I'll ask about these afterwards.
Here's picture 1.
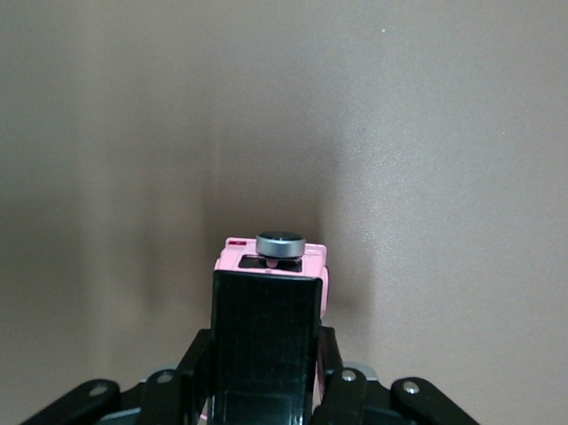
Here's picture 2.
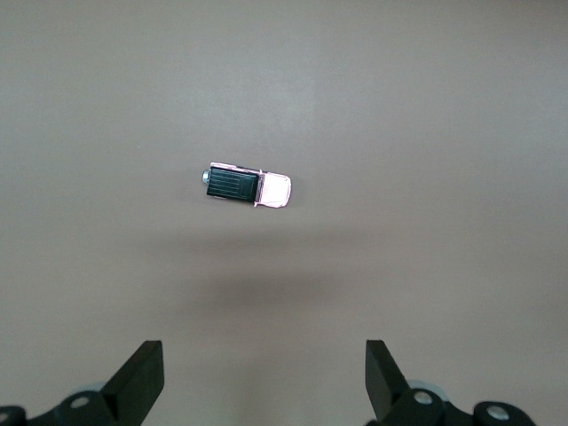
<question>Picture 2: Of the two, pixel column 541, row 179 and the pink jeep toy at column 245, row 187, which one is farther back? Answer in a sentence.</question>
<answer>That's pixel column 541, row 179.</answer>
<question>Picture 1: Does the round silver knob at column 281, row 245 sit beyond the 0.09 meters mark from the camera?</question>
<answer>yep</answer>
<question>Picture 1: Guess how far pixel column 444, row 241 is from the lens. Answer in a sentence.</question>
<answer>It's 0.170 meters away.</answer>
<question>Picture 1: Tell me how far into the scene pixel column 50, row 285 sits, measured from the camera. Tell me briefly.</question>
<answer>Looks like 0.188 meters.</answer>
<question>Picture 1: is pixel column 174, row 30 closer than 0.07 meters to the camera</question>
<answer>nope</answer>
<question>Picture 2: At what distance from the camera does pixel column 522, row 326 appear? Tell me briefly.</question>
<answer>About 0.611 meters.</answer>
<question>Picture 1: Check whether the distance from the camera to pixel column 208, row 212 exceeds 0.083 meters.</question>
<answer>yep</answer>
